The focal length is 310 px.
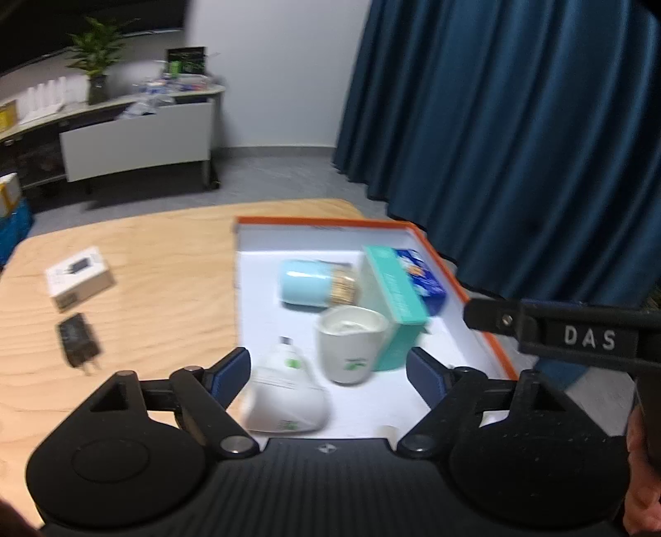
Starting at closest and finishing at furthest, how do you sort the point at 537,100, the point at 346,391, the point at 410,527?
the point at 410,527
the point at 346,391
the point at 537,100

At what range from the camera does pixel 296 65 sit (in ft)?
4.30

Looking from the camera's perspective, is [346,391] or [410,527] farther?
[346,391]

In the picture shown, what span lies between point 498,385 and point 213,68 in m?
1.66

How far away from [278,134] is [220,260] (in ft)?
4.86

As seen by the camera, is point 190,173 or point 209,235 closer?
point 209,235

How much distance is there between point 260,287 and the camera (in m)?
0.33

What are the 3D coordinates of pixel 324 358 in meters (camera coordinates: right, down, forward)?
(-0.004, 0.061, 0.243)

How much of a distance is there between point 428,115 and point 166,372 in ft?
3.90

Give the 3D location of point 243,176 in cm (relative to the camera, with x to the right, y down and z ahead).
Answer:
(-42.4, -52.1, 141.6)

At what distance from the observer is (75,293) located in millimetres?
249

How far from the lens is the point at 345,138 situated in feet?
5.03

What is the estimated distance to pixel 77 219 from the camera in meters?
0.95

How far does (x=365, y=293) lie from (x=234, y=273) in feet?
0.51

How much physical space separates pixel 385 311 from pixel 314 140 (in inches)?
66.48

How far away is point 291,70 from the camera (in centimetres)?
132.1

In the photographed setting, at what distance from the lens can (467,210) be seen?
1.03 meters

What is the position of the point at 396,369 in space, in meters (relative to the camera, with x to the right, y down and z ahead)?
(0.063, 0.081, 0.277)

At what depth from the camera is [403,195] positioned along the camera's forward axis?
1264 millimetres

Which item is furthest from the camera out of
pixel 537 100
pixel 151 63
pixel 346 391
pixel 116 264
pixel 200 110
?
pixel 151 63

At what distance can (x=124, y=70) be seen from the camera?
3.122 feet

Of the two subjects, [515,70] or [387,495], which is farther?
[515,70]

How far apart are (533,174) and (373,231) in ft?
2.32
